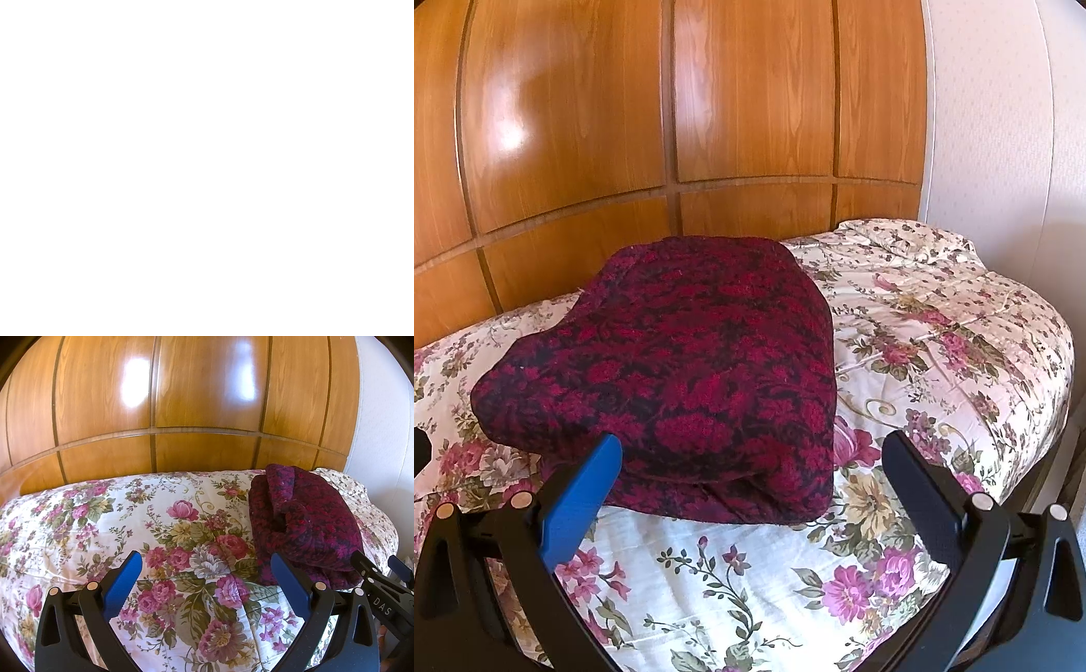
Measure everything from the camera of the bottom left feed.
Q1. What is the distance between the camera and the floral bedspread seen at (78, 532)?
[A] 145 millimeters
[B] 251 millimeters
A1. [B] 251 millimeters

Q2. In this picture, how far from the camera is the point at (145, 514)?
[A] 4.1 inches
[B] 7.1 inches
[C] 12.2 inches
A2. [C] 12.2 inches

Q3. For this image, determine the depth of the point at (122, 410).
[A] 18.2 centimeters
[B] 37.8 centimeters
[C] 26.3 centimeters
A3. [B] 37.8 centimeters

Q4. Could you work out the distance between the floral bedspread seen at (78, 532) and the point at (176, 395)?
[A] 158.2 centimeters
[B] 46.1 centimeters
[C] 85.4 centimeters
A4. [B] 46.1 centimeters

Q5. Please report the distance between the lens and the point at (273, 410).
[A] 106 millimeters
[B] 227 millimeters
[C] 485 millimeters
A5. [C] 485 millimeters

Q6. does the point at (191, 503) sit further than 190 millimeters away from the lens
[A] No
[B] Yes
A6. [B] Yes

